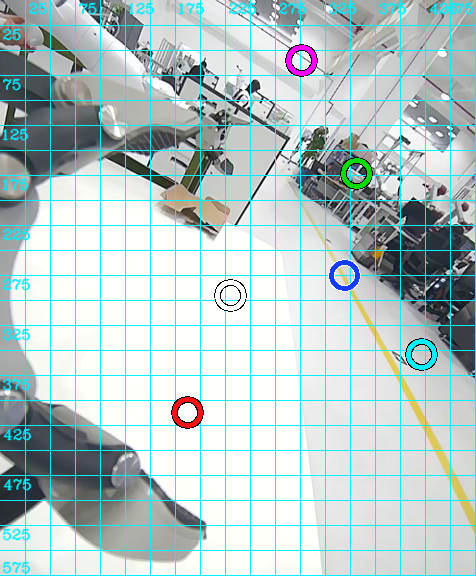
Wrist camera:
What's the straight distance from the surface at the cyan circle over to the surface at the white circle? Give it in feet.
9.6 ft.
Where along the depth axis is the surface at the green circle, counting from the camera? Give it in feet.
16.3 ft.
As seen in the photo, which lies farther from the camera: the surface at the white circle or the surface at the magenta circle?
The surface at the magenta circle.
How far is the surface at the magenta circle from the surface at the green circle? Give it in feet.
8.7 ft.
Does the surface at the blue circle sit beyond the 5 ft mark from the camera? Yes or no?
Yes.
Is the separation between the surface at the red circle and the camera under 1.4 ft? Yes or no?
Yes.
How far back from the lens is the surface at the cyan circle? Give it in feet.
9.4 ft.
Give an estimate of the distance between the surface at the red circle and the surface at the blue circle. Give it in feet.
11.1 ft.
